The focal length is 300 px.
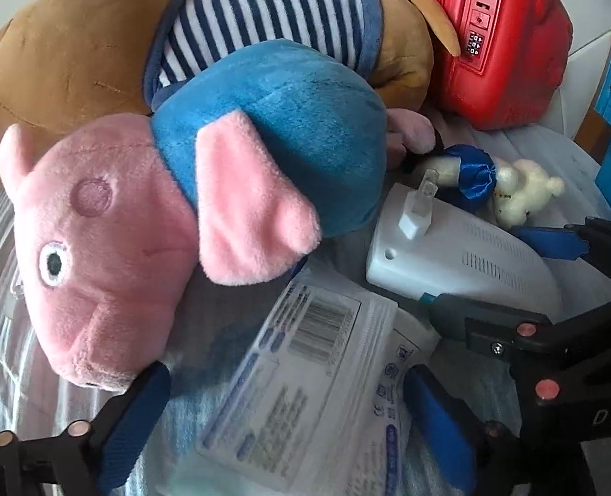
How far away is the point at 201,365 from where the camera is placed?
13.4 centimetres

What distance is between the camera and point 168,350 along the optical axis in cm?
13.7

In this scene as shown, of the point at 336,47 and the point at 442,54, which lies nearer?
the point at 336,47

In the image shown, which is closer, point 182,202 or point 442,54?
point 182,202

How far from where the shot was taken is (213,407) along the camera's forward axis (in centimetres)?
12.1

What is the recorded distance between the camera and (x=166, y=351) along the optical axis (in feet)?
0.447

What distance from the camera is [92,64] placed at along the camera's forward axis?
0.446 feet

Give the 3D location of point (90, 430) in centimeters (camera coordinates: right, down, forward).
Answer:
(-6.1, 5.0, 5.7)

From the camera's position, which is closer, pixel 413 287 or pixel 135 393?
pixel 135 393

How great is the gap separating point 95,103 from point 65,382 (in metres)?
0.180

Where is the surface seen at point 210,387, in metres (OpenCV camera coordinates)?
(-0.045, 0.066, 0.127)

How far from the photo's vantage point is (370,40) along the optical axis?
18.1cm

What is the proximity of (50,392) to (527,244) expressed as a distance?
289mm

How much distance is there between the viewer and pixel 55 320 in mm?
81

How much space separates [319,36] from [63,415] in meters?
0.286

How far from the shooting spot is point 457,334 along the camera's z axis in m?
0.106

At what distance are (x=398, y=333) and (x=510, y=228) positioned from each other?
0.118 m

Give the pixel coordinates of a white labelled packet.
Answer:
(309, 416)
